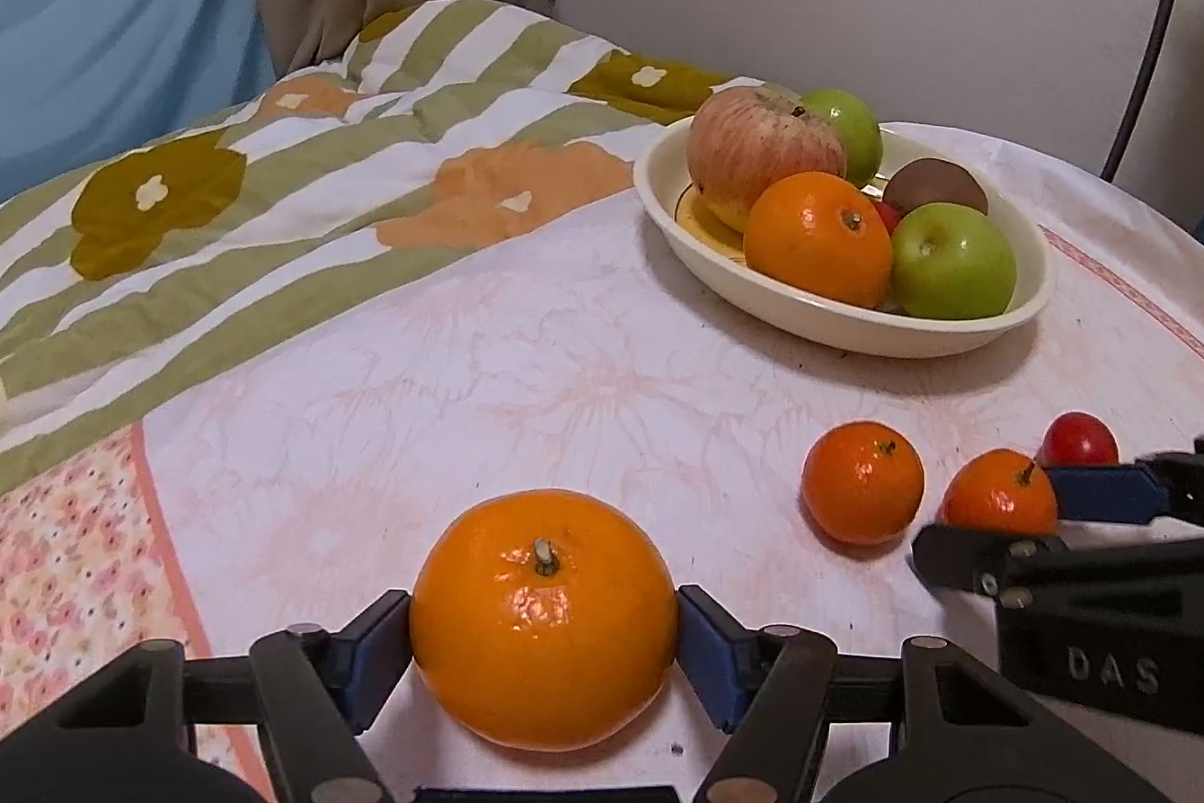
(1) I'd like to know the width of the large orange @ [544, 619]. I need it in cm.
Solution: 5.6 cm.
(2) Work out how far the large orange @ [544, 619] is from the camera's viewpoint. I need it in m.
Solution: 0.124 m.
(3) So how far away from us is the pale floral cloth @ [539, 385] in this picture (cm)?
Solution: 23.6 cm.
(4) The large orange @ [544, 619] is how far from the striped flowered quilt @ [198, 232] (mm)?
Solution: 718 mm.
